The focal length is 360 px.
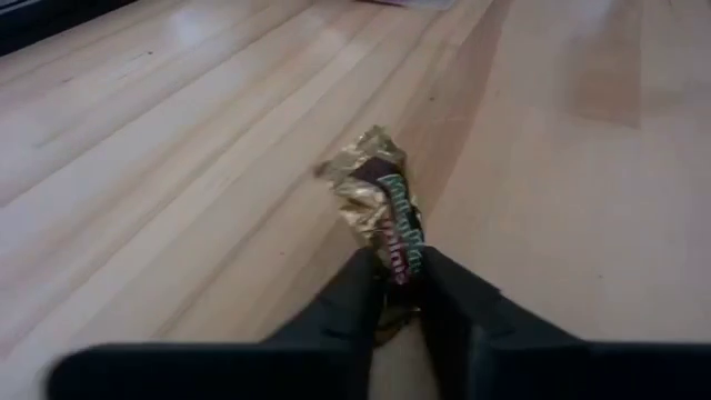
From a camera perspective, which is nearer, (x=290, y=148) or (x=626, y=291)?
(x=626, y=291)

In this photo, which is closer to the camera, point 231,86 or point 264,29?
point 231,86

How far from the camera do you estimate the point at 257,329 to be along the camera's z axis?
0.087 meters

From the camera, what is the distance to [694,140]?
0.123 metres

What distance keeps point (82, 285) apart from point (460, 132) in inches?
4.93

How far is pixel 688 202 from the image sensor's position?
0.349 ft

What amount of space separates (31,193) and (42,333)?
5.8cm

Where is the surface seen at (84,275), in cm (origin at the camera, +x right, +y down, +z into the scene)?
(-7.4, 2.0, 9.7)

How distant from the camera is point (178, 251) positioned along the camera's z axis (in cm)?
10.1

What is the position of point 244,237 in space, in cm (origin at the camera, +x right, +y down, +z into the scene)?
(-3.3, 1.0, 10.4)

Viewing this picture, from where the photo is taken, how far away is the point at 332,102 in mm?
144

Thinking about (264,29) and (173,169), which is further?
(264,29)

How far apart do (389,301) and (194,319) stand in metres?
0.048

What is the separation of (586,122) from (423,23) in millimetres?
97

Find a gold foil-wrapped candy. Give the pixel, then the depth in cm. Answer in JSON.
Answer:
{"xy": [381, 209], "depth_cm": 8.2}

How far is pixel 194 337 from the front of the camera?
3.34 inches

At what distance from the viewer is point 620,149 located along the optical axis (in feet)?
0.400

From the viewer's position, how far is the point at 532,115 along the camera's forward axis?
13.5 cm
